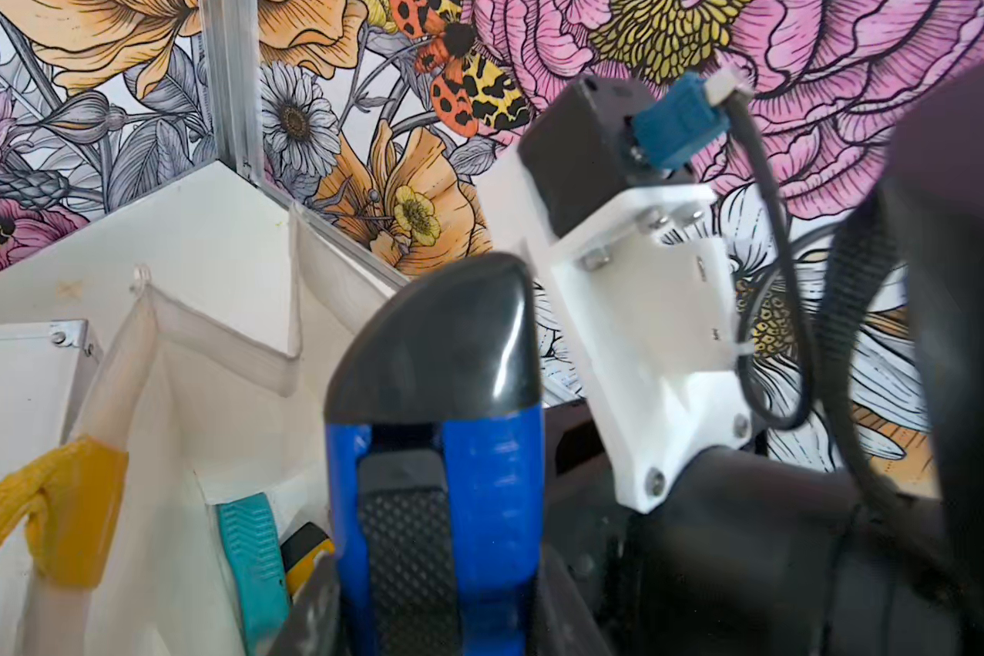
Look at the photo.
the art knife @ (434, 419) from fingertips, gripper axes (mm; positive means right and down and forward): [+0, -38, -3]
